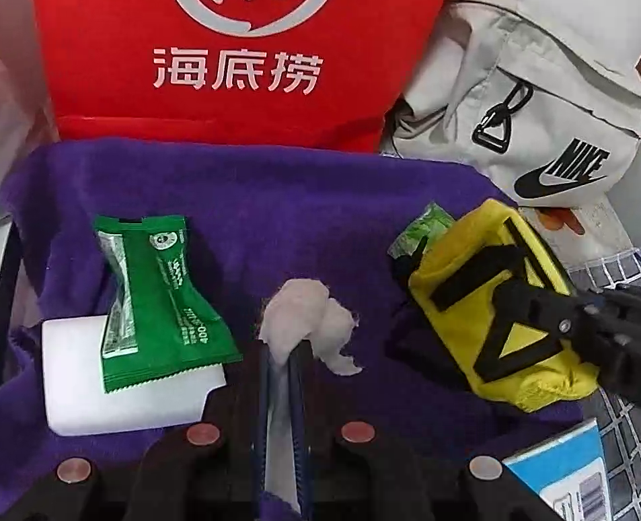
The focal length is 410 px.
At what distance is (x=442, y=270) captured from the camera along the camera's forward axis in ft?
0.667

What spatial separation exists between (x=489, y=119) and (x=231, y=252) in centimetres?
22.2

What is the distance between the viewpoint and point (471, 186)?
1.012ft

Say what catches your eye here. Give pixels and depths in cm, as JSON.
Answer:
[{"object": "green sachet", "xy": [158, 302], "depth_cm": 16.6}, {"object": "blue box", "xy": [572, 480], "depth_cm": 17.0}, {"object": "white crumpled tissue", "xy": [313, 322], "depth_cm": 13.8}, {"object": "purple towel", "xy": [282, 211], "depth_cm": 27.4}, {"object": "white sponge block", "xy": [77, 380], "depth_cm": 14.5}]

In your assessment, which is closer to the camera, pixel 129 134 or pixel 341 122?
pixel 129 134

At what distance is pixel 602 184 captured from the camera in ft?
1.242

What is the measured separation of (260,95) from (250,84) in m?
0.011

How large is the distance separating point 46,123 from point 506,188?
0.369m

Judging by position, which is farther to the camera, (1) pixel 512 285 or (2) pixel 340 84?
(2) pixel 340 84

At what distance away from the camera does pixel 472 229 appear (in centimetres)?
18.7

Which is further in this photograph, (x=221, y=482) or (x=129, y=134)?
(x=129, y=134)

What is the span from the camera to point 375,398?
0.225m

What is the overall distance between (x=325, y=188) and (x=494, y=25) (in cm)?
17.5

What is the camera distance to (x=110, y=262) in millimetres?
196

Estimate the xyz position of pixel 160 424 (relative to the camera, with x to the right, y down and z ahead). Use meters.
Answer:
(-0.067, 0.071, 0.159)

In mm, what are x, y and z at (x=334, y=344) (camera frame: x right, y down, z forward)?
(5, 30, 146)

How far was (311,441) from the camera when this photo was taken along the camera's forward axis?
3.15 inches

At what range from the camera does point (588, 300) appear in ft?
0.498
